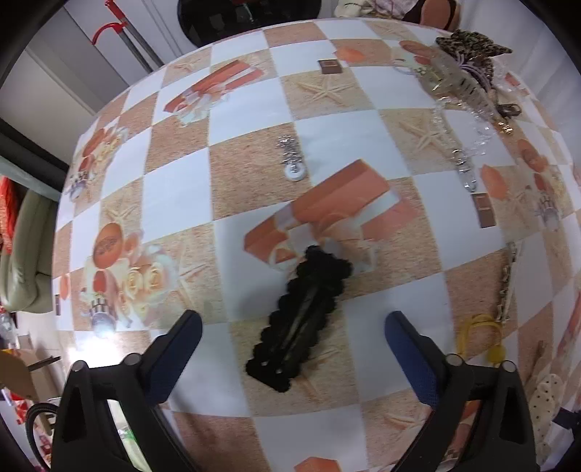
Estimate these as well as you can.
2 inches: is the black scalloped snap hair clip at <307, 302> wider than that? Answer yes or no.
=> no
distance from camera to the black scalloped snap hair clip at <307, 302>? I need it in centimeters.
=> about 11.5 centimeters
